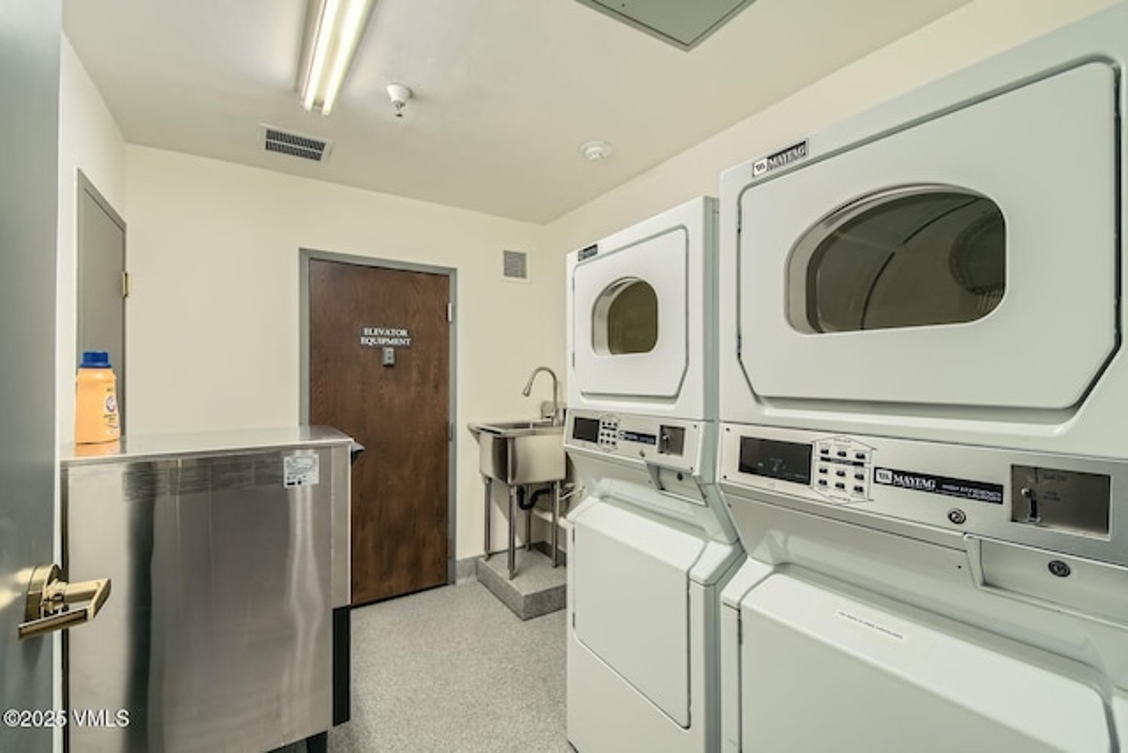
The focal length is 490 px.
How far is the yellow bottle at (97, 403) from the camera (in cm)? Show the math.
Opposite edges: (97, 350), (97, 444)
True size ≈ 30.4 cm
Size in the image = 444 - 350 = 94 px
Depth = focal length * true size / size in the image = 490 * 30.4 / 94 = 158.5 cm
